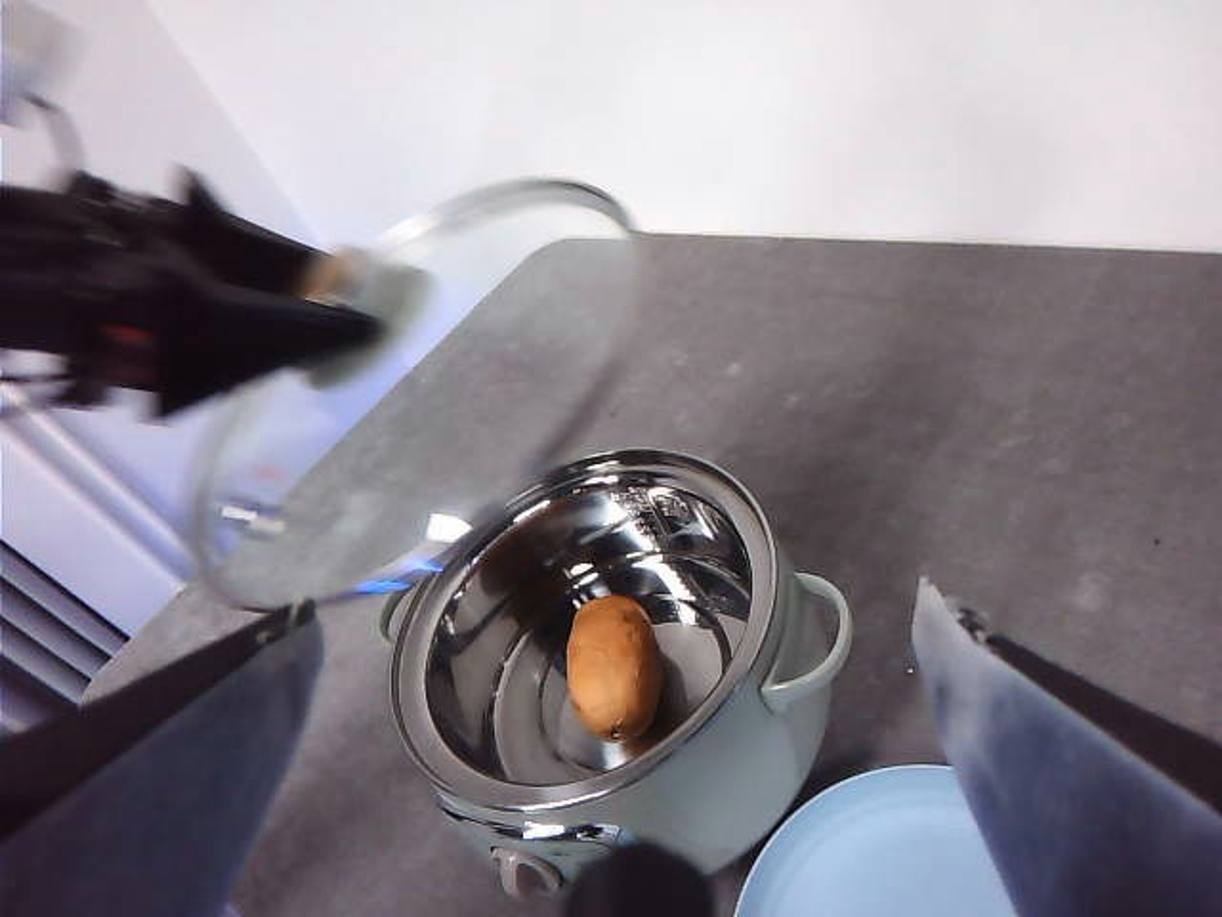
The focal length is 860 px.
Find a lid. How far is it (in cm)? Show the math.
Location: (287, 530)
Opposite edges: (242, 606), (601, 194)
Size in the image = sqrt((601 - 242)^2 + (606 - 194)^2) = 546 px
Actual size ≈ 24.3 cm
Depth = focal length * actual size / size in the image = 860 * 24.3 / 546 = 38.3 cm
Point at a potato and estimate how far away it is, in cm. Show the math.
Location: (613, 648)
Opposite edges: (614, 597), (614, 740)
Size in the image = 740 - 597 = 143 px
Actual size ≈ 8.3 cm
Depth = focal length * actual size / size in the image = 860 * 8.3 / 143 = 49.9 cm
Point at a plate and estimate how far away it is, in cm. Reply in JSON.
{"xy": [888, 841], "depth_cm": 46.6}
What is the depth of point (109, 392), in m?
0.33
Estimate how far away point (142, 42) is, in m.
1.26
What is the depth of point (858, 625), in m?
0.57
